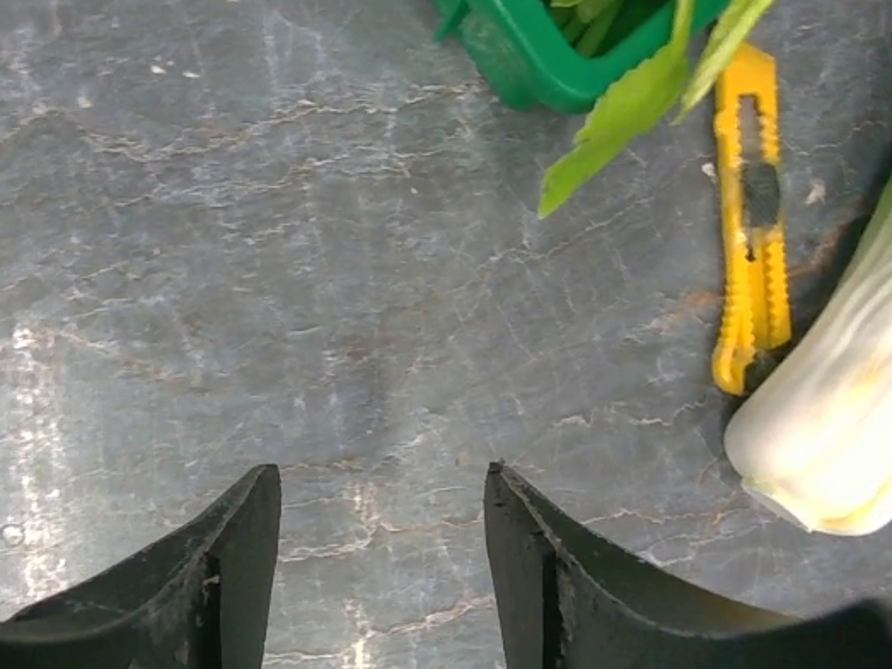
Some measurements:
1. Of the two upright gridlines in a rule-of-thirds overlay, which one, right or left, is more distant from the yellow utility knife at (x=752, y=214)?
Left.
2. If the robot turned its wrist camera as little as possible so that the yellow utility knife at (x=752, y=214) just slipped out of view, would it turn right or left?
Left.
